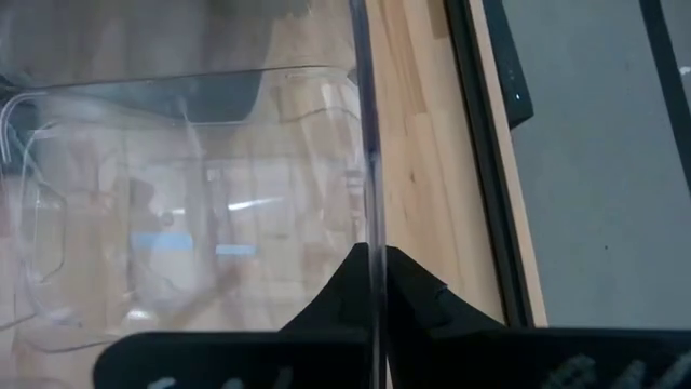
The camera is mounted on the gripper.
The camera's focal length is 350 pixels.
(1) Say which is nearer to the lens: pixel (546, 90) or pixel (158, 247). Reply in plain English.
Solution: Pixel (158, 247) is nearer the lens.
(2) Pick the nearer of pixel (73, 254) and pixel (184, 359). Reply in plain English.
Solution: Pixel (184, 359), I think.
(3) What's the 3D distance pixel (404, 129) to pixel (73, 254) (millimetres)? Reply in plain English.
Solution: Somewhere around 356 millimetres.
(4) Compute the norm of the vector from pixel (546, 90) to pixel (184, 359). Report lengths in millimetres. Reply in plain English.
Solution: Roughly 1628 millimetres in a straight line.
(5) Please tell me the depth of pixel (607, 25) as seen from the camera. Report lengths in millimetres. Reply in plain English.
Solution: 1414 millimetres.
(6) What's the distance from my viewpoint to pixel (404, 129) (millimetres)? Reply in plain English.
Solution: 382 millimetres, roughly.
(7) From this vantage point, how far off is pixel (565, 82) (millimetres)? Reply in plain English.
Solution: It's 1375 millimetres away.
